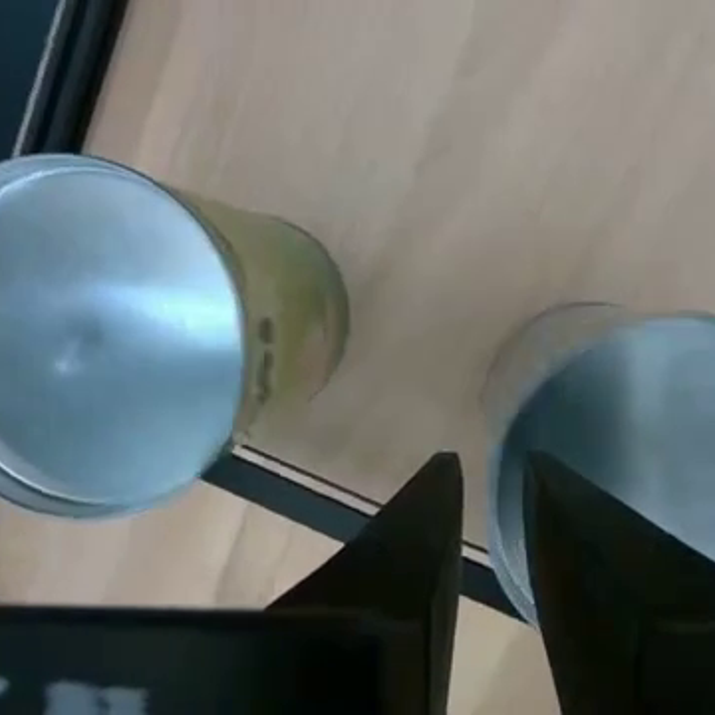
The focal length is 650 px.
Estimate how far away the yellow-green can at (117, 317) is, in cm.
13.2
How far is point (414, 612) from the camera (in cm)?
5.7
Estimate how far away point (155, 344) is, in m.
0.124
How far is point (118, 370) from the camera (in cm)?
12.6
